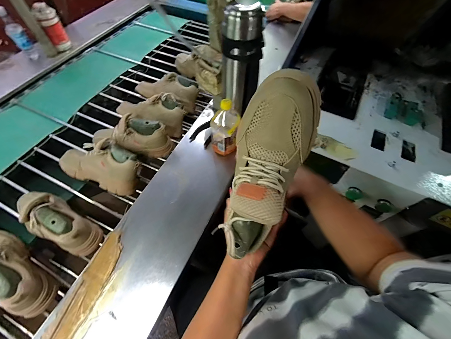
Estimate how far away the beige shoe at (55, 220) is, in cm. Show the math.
Opposite edges: (17, 201), (100, 243)
Real size across the view ≈ 27.1 cm
Size in pixels = √((100 − 17)² + (243 − 201)²) = 93 px
Focal length ≈ 210 px
Distance = focal length × real size ÷ size in pixels = 210 × 27.1 ÷ 93 = 61.2 cm
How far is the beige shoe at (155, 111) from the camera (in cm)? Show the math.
Opposite edges: (116, 108), (180, 136)
Real size across the view ≈ 28.3 cm
Size in pixels = √((180 − 116)² + (136 − 108)²) = 70 px
Distance = focal length × real size ÷ size in pixels = 210 × 28.3 ÷ 70 = 84.9 cm
